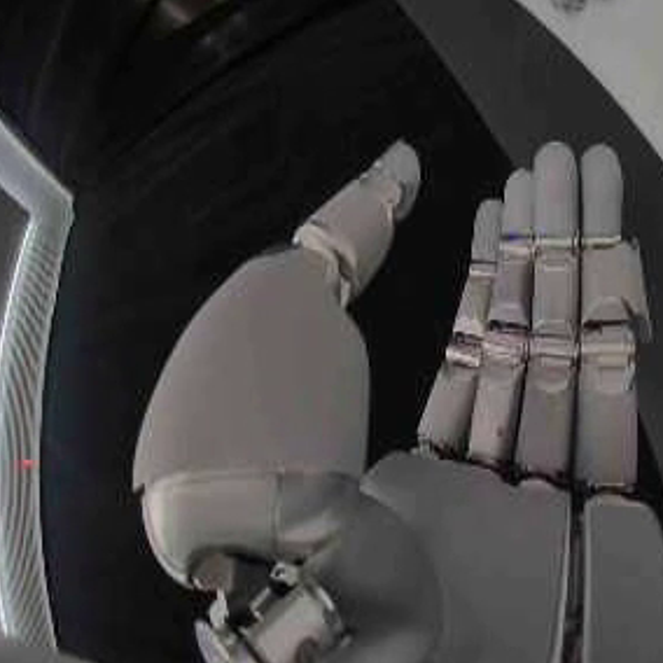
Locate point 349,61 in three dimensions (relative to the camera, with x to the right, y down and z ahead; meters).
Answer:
(0.036, -0.865, 1.112)

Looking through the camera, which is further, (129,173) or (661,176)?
(129,173)

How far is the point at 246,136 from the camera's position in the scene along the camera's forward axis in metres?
1.115

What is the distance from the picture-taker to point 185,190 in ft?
3.664

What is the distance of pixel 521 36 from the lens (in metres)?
0.197

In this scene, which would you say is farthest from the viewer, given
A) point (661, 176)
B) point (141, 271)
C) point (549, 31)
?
point (141, 271)

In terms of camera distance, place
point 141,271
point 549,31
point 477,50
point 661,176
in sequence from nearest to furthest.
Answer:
point 661,176 → point 549,31 → point 477,50 → point 141,271

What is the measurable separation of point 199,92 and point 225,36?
0.760 feet

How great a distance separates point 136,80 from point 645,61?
1717mm

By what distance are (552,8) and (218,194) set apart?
3.648 feet

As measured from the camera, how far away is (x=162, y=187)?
1.149 m

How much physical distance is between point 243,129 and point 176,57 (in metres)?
0.513

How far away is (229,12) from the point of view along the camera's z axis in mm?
1095

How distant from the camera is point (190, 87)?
1288 mm

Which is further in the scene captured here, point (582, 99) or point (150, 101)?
point (150, 101)

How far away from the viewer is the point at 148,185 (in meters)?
1.170

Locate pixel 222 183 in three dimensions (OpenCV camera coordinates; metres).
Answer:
(-0.403, -0.409, 1.085)

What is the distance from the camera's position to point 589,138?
0.178 metres

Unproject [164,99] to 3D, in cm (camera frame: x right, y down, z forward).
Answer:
(-84.0, -83.2, 128.2)

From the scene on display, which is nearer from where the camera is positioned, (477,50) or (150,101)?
(477,50)

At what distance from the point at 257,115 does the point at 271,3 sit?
1.547ft

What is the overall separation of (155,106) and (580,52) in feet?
5.564

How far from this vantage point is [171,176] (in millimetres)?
1152
